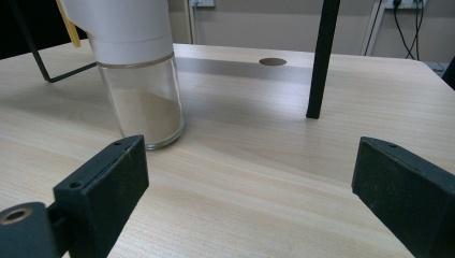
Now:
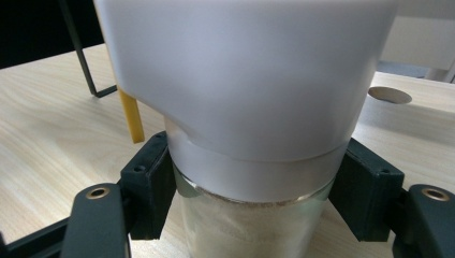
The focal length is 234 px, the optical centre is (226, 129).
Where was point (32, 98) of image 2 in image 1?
out of view
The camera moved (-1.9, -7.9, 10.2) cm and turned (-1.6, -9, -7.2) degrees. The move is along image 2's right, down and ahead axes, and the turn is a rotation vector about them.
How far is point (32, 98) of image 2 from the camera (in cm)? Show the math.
Match in image 1: out of view, so can't triangulate
Estimated depth ~ 36.9 cm
